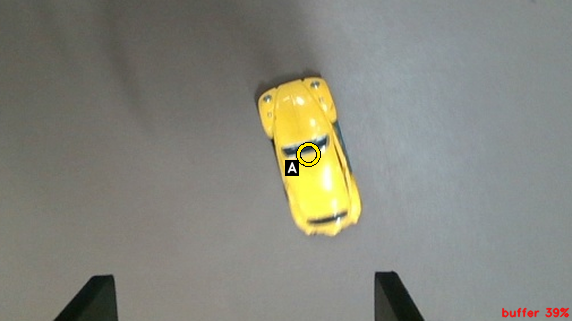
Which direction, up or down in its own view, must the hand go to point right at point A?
Up
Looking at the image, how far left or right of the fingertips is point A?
Right 1.2 inches
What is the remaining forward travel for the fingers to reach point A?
3.3 inches
